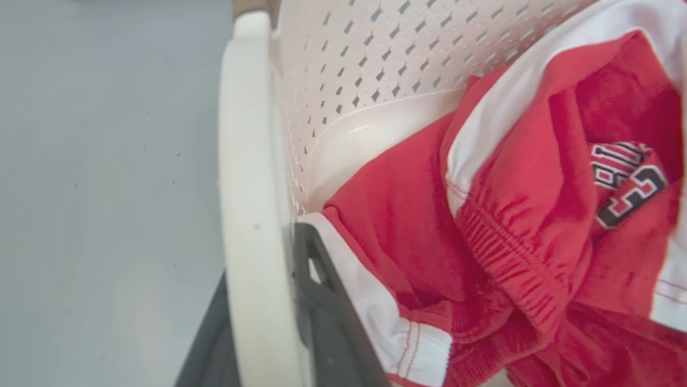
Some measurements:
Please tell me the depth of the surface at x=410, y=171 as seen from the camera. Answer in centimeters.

19.6 centimeters

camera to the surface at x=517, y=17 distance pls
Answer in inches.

7.1 inches

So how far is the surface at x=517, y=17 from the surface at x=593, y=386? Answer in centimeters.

16.9 centimeters

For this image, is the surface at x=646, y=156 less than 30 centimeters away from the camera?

yes

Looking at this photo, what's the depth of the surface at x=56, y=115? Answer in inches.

8.4 inches

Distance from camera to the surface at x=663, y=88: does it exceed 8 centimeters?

yes

